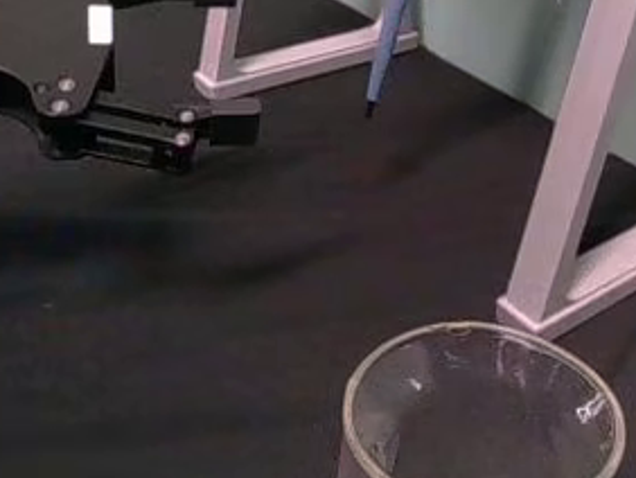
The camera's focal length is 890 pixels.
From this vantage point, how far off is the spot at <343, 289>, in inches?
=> roughly 16.0 inches
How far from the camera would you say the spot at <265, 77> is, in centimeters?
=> roughly 57.8 centimeters
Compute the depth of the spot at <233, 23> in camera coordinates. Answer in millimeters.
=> roughly 537 millimeters
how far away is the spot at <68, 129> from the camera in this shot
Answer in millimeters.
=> roughly 318 millimeters
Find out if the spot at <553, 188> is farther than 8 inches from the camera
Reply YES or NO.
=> YES
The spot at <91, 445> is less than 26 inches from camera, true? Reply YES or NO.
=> YES
